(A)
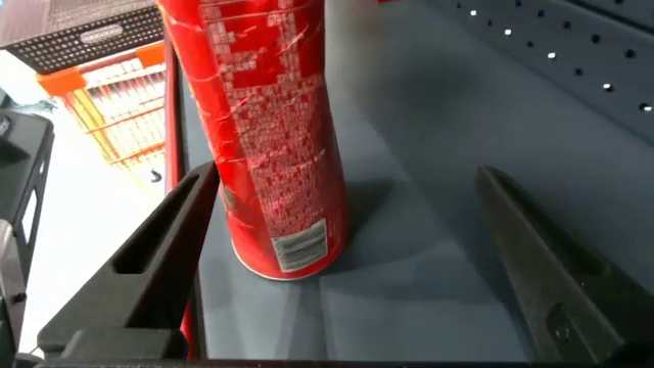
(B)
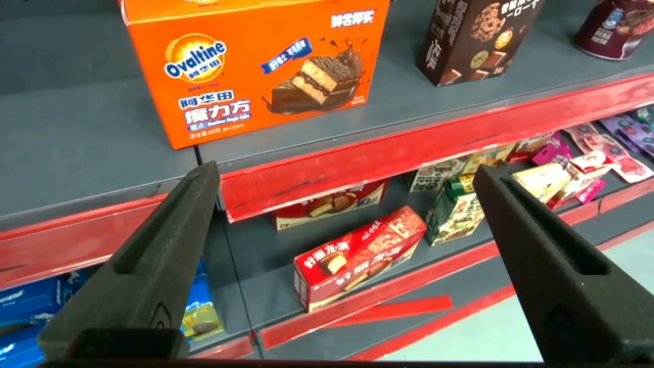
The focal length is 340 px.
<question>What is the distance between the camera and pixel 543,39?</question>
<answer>40.1 cm.</answer>
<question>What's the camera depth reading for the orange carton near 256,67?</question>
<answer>23.2 cm.</answer>
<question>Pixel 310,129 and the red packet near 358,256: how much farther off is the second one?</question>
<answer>25.1 cm.</answer>
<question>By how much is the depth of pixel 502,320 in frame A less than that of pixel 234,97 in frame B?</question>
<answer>8.4 cm.</answer>
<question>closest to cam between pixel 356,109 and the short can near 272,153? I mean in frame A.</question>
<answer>The short can near 272,153.</answer>
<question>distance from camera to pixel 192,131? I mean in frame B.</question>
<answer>24.6 cm.</answer>
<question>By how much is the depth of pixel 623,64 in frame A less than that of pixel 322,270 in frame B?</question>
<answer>30.0 cm.</answer>
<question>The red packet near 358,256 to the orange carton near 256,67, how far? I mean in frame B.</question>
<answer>36.7 cm.</answer>
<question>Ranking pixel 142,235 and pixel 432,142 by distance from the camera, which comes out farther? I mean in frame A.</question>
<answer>Pixel 432,142.</answer>
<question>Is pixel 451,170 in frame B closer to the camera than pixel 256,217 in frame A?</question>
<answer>Nope.</answer>
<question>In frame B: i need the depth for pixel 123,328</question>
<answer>6.1 cm.</answer>
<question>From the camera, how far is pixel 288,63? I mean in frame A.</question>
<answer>11.0 cm.</answer>
